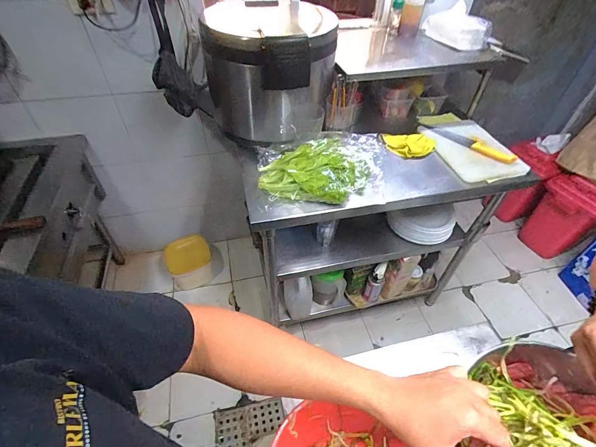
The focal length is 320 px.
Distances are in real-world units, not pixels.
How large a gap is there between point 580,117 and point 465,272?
3.991 ft

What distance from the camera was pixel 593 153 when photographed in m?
1.642

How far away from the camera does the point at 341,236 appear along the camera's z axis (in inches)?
51.78

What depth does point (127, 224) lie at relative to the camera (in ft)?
5.854

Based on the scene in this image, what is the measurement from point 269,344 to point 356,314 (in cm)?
140.0

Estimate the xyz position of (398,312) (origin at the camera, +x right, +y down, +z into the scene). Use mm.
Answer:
(526, 467, 1675)

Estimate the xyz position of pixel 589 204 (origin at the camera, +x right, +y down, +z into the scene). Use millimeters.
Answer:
(1571, -104, 1717)

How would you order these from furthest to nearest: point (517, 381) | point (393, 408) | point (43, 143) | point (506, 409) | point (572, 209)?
point (572, 209) → point (43, 143) → point (517, 381) → point (506, 409) → point (393, 408)

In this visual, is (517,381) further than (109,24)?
No

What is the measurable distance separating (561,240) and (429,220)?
49.82 inches

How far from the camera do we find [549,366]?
47.6 centimetres

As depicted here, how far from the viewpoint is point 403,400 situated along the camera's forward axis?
34.5 centimetres

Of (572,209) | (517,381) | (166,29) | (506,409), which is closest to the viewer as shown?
(506,409)

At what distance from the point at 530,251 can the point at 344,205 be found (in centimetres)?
177.8

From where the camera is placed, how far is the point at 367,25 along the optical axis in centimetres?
136.4

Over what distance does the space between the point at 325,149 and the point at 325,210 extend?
0.181 metres

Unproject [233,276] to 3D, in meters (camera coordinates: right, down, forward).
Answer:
(-0.375, 0.307, 1.852)

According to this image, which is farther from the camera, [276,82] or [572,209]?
[572,209]

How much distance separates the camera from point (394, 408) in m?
0.343

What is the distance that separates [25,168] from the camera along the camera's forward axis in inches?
55.22

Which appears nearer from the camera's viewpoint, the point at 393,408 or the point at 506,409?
the point at 393,408

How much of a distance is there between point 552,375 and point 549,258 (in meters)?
1.899

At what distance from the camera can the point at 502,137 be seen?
220.4 cm
